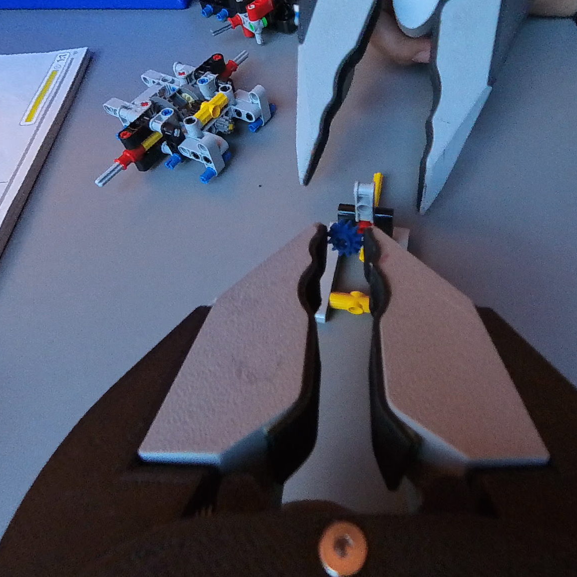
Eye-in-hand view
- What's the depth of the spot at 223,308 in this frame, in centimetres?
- 9.8 cm
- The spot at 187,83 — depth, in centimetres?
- 25.2 cm
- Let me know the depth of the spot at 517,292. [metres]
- 0.173 m
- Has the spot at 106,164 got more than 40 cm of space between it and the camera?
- nope
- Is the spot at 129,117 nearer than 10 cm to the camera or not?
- nope
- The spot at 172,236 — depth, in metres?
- 0.223 m
